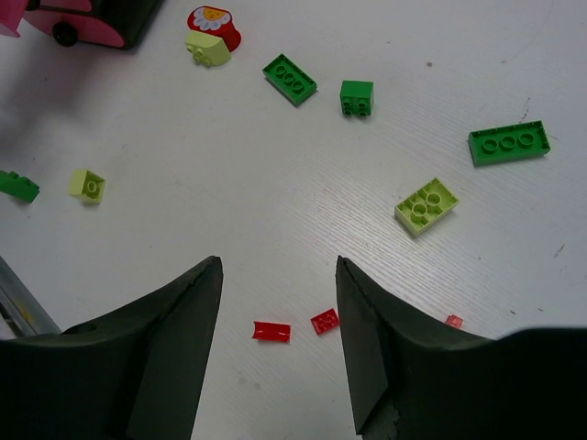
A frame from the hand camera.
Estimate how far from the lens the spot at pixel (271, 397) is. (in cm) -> 33
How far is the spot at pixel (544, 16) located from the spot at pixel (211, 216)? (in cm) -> 41
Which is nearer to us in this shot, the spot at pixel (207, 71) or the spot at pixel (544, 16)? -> spot at pixel (544, 16)
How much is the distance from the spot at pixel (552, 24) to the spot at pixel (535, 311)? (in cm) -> 30
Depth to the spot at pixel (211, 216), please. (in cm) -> 40
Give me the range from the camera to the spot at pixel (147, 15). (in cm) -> 49
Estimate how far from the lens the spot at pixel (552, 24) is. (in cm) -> 37
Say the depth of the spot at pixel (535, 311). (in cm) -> 30
